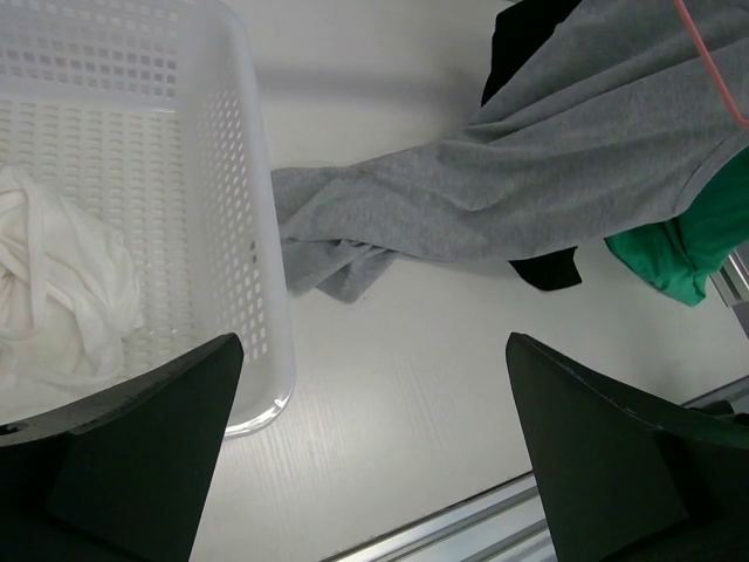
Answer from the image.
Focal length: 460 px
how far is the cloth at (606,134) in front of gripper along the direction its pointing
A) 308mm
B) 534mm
A
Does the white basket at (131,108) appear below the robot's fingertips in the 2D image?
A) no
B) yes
A
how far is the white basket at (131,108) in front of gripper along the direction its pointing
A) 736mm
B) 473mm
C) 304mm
C
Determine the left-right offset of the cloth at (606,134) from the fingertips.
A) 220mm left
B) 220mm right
B
